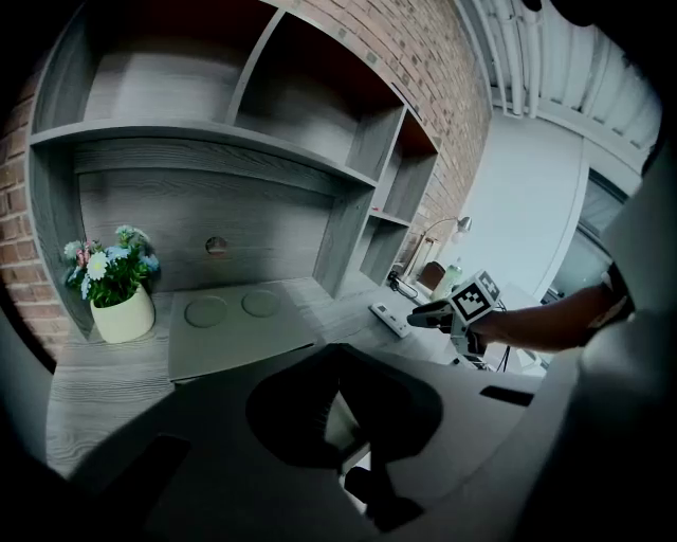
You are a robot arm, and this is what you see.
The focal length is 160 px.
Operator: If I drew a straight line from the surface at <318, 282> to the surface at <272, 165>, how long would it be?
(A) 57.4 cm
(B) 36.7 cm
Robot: (B) 36.7 cm
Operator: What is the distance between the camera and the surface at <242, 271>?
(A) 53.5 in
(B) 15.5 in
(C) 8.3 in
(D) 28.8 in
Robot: (B) 15.5 in
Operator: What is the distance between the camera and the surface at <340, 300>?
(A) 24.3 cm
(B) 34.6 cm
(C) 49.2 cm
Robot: (C) 49.2 cm
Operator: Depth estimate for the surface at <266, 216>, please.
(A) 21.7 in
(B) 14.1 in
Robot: (B) 14.1 in
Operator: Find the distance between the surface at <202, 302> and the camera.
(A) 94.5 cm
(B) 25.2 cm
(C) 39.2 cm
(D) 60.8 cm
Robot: (B) 25.2 cm
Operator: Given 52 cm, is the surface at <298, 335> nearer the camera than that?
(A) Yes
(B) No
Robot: (A) Yes
